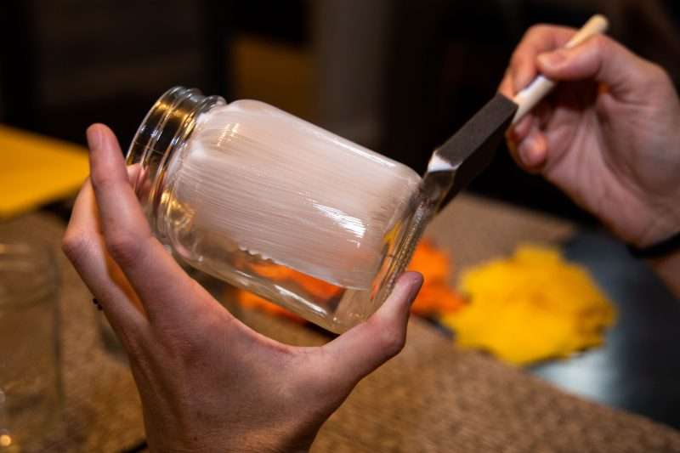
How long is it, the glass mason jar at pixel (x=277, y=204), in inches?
4.7 inches
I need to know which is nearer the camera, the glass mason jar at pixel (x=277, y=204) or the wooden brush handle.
The glass mason jar
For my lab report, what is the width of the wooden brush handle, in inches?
0.4 inches
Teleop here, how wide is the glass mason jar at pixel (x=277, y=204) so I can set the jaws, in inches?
2.8 inches
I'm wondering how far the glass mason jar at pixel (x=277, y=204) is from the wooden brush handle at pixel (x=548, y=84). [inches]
7.7 inches
